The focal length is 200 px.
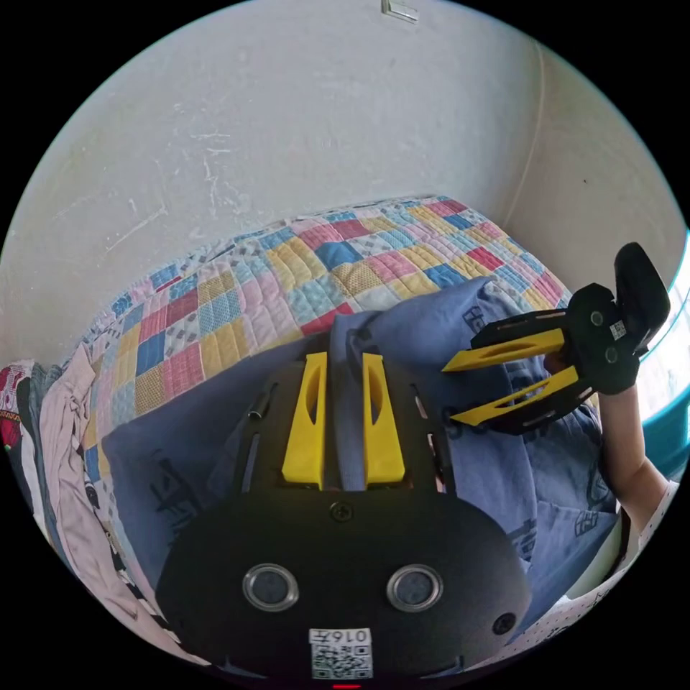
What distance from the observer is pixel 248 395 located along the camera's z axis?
215 mm

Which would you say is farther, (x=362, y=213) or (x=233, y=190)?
(x=362, y=213)

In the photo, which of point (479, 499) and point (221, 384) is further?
point (221, 384)

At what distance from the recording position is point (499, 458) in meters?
0.157

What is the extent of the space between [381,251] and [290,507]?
1.284ft

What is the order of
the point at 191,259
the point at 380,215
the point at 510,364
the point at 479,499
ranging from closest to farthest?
1. the point at 479,499
2. the point at 510,364
3. the point at 191,259
4. the point at 380,215

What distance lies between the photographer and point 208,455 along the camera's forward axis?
180 millimetres

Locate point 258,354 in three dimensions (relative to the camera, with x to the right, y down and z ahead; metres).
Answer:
(-0.114, 0.005, 0.240)

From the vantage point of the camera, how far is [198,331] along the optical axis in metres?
0.268

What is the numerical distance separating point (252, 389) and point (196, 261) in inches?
14.58

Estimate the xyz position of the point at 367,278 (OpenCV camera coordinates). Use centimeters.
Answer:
(3.1, -11.5, 30.8)

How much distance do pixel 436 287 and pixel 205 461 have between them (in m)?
0.411

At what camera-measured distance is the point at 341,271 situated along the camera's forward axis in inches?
12.39

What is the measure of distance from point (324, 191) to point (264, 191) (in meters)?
0.147

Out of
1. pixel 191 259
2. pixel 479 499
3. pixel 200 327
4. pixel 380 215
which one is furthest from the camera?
pixel 380 215

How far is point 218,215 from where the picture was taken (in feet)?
1.064

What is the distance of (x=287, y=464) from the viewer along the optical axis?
62 millimetres

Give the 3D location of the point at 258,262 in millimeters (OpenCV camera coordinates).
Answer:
(-172, -168, 341)

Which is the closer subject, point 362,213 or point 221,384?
point 221,384

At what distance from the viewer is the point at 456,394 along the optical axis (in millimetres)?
197

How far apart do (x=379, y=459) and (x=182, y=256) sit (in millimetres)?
548

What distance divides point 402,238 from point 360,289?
19.3 centimetres

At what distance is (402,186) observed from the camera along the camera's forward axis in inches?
18.75
